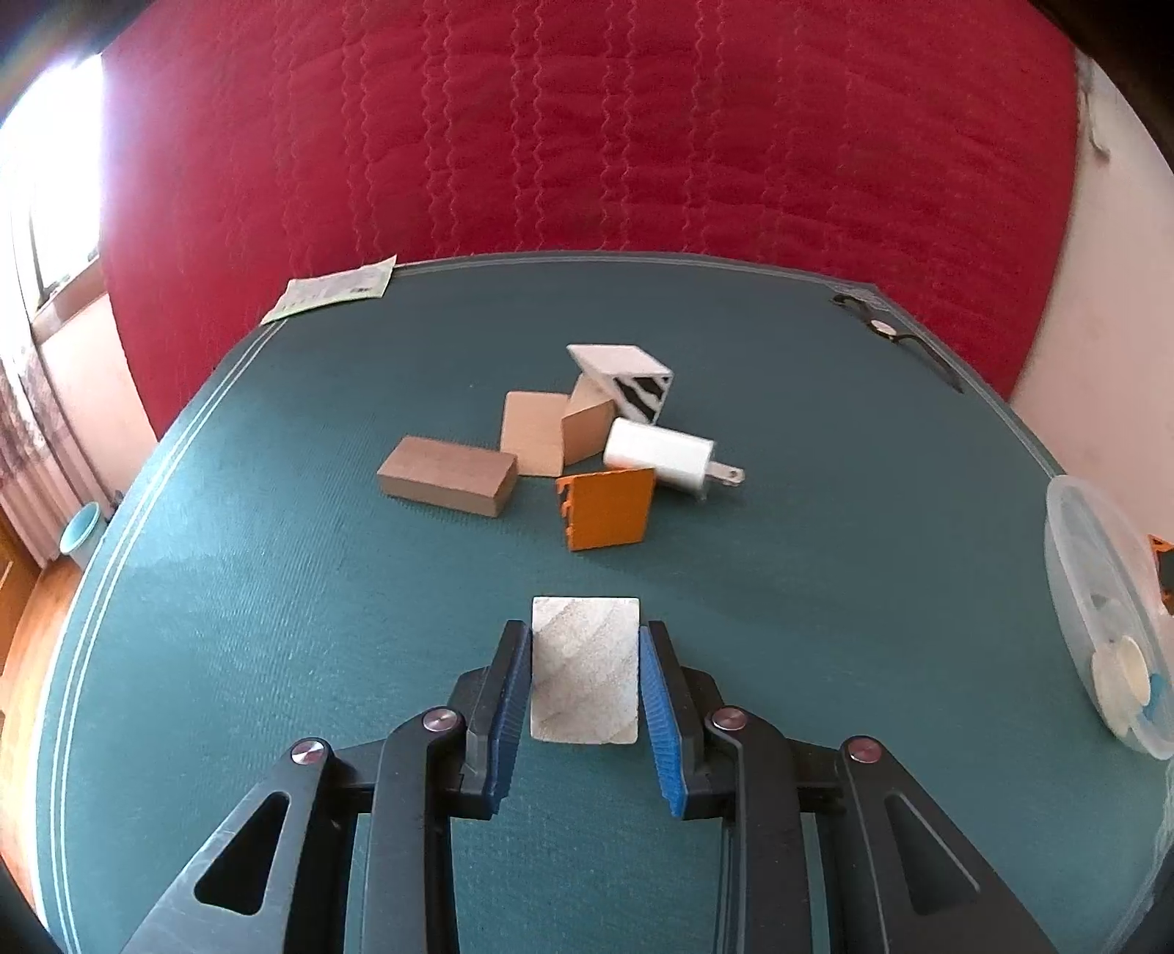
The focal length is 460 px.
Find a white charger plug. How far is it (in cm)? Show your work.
Location: (670, 456)
Endpoints: (608, 437), (742, 482)
Apparent span = sqrt((742 - 608)**2 + (482 - 437)**2) = 141 px
Real span ~ 5.9 cm
Distance from the camera = focal length * real span / apparent span = 460 * 5.9 / 141 = 19.2 cm
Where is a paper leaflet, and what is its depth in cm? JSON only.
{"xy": [334, 290], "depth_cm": 37.3}
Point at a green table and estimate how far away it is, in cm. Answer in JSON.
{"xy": [257, 624], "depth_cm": 14.9}
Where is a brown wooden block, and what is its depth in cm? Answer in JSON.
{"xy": [446, 475], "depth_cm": 18.9}
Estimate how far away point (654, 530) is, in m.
0.192
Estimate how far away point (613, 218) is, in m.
0.445
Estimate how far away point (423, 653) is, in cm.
15.0
